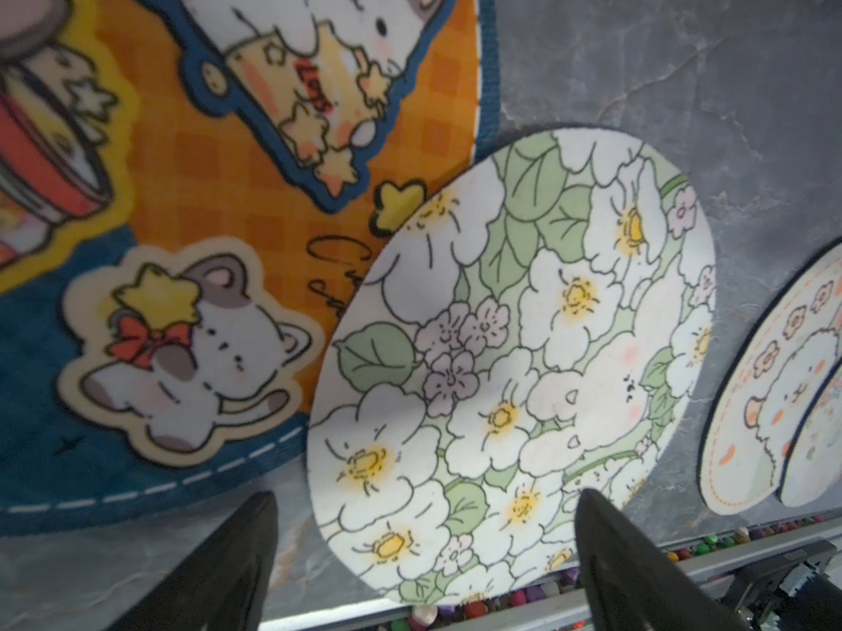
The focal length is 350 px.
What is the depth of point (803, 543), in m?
0.32
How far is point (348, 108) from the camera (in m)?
0.08
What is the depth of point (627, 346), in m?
0.14
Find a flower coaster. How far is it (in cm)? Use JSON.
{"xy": [515, 351], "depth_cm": 12.3}
